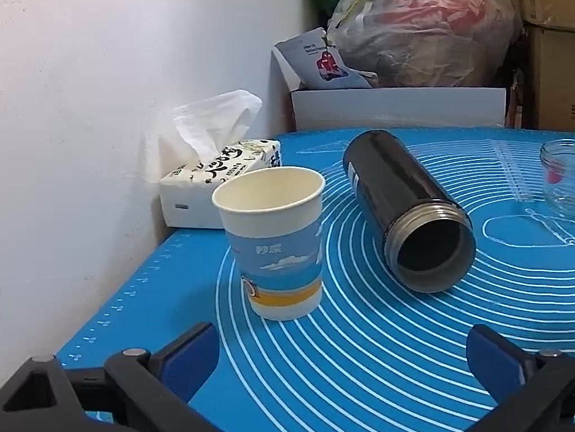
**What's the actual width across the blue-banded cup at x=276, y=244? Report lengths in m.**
Best guess: 0.057 metres.

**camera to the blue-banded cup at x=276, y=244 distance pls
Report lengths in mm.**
It's 245 millimetres away.

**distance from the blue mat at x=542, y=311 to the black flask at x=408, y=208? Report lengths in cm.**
roughly 11.6 centimetres

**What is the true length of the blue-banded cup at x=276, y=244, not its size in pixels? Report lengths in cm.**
Somewhere around 10.3 centimetres.

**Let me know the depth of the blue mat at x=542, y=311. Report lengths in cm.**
26.0 centimetres from the camera.

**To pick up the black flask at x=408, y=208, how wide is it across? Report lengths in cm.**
I'd put it at 5.8 centimetres.

